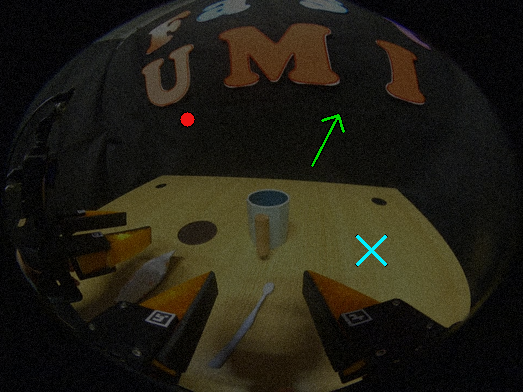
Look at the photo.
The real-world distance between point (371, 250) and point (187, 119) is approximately 789 millimeters.
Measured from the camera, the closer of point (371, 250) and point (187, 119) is point (371, 250).
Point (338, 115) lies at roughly 471 millimeters from the camera.
